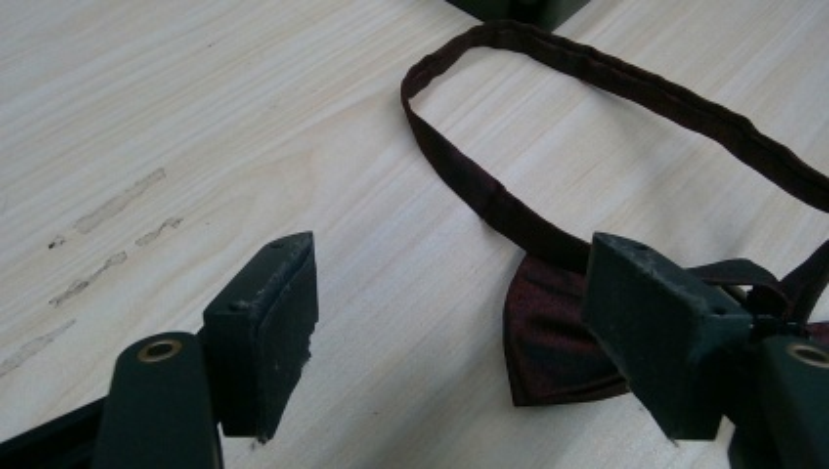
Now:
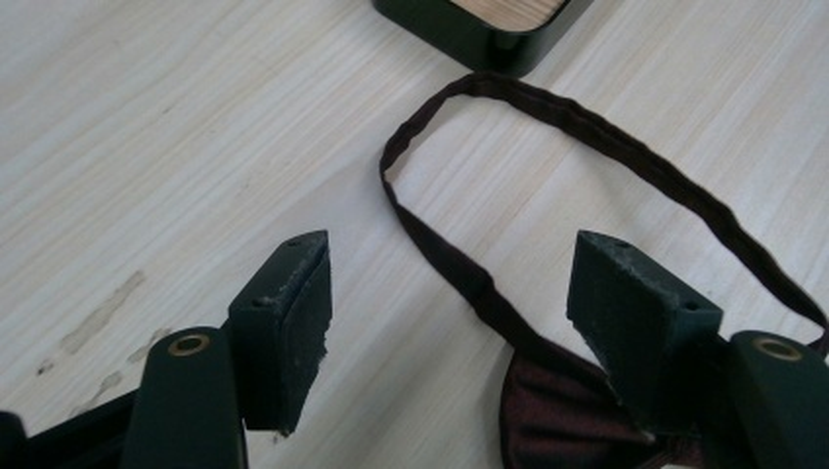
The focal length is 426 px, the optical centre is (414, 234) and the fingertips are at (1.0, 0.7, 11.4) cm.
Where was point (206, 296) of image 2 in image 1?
[221, 192]
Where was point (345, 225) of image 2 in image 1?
[363, 142]
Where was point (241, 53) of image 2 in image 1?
[285, 6]
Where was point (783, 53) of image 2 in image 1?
[800, 29]
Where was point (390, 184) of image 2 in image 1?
[413, 110]
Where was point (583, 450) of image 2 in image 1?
[588, 348]
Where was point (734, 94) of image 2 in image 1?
[752, 59]
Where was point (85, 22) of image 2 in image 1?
out of view
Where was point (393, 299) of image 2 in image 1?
[404, 207]
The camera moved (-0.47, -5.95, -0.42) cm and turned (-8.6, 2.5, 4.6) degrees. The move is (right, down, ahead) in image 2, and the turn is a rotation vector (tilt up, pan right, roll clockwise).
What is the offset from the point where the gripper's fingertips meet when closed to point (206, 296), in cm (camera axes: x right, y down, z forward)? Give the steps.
Same point in image 1: (221, 192)
Lens distortion: small
Without the rotation = (221, 192) rotated by (8.6, -2.5, -4.6) degrees = (188, 142)
Shift in y = 142 - 296 = -154 px
Pixels from centre = 142 - 234 = -92 px
Depth = (focal length * move down - pixels from centre * move ahead) / shift = (426 * (-5.95) - (-92) * (-0.42)) / (-154) = (-2534.7 - 38.64) / (-154) = -2573.34 / (-154) = 16.7 cm
Right of the camera = (x - centre x) * depth / focal length = (206 - 414) * 16.7 / 426 = -8.2 cm
Down from the camera = (y - centre y) * depth / focal length = (296 - 234) * 16.7 / 426 = 2.4 cm
Offset = (right, down, depth) - fingertips = (-8.2, 2.4, 16.7) - (1.0, 0.7, 11.4) = (-9.2, 1.7, 5.3) cm
If I closed now, would that point be between the fingertips? no
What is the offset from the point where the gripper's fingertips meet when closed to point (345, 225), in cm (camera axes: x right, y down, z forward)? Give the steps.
Same point in image 1: (363, 142)
Lens distortion: small
Without the rotation = (363, 142) rotated by (8.6, -2.5, -4.6) degrees = (331, 77)
Shift in y = 77 - 225 = -148 px
Pixels from centre = 77 - 234 = -157 px
Depth = (focal length * move down - pixels from centre * move ahead) / shift = (426 * (-5.95) - (-157) * (-0.42)) / (-148) = (-2534.7 - 65.94) / (-148) = -2600.64 / (-148) = 17.6 cm
Right of the camera = (x - centre x) * depth / focal length = (345 - 414) * 17.6 / 426 = -2.9 cm
Down from the camera = (y - centre y) * depth / focal length = (225 - 234) * 17.6 / 426 = -0.4 cm
Offset = (right, down, depth) - fingertips = (-2.9, -0.4, 17.6) - (1.0, 0.7, 11.4) = (-3.9, -1.1, 6.2) cm
If I closed now, would that point be between the fingertips? no
